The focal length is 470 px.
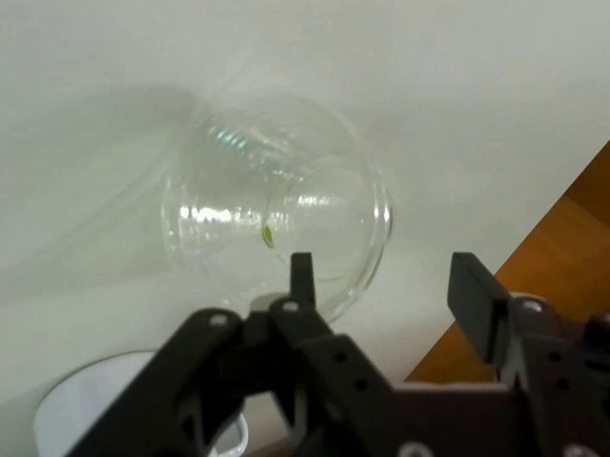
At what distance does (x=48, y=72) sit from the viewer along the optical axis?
5.74 inches

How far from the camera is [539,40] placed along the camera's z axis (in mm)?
279

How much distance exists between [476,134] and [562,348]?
242 mm

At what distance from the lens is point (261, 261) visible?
283mm

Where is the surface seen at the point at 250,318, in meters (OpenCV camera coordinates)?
(-0.015, 0.025, 0.127)

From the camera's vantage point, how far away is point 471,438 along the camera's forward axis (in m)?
0.083

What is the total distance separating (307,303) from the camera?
127 mm

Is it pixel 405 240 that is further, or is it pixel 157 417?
pixel 405 240

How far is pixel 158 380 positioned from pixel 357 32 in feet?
0.547

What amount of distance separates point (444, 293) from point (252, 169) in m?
0.361

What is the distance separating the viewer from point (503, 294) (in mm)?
133

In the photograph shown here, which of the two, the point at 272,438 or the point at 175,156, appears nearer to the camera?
the point at 175,156

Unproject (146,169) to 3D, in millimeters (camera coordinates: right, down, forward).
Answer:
(-66, -25, 192)

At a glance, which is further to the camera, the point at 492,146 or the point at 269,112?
the point at 492,146

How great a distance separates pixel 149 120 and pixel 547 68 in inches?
10.17

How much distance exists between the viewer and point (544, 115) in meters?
0.350

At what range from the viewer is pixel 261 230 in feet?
0.863

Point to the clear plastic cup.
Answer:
(242, 190)
